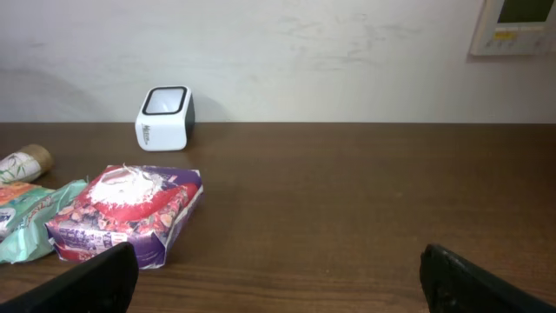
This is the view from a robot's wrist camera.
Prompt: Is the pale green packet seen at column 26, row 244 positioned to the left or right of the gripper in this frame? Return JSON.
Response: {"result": "left"}

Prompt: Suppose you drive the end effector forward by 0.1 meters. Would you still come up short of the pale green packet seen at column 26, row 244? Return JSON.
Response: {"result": true}

